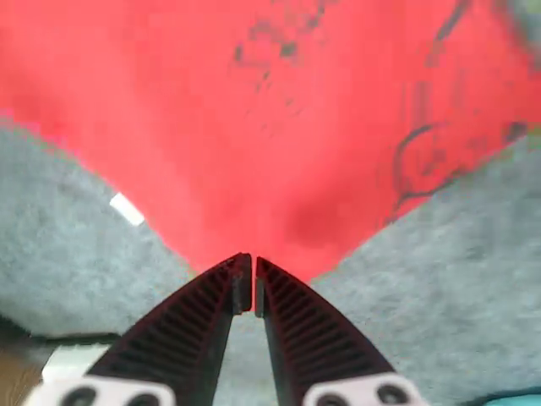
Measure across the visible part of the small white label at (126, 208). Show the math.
Real size ≈ 1.8 cm
Edge pixels: (113, 197), (142, 222)
Size in the image = √((142 − 113)² + (222 − 197)²) = 38 px
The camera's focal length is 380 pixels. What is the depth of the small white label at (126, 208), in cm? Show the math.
Depth = focal length × real size ÷ size in the image = 380 × 1.8 ÷ 38 = 18.0 cm
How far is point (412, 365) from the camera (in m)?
0.230
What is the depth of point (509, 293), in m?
0.190
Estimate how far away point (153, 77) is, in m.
0.147
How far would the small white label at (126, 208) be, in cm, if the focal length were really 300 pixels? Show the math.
Depth = focal length × real size ÷ size in the image = 300 × 1.8 ÷ 38 = 14.2 cm
